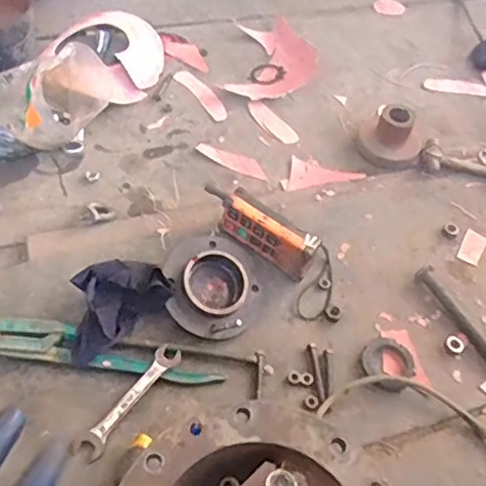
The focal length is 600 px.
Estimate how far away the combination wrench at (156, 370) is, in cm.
78.0
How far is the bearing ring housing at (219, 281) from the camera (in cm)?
88.6
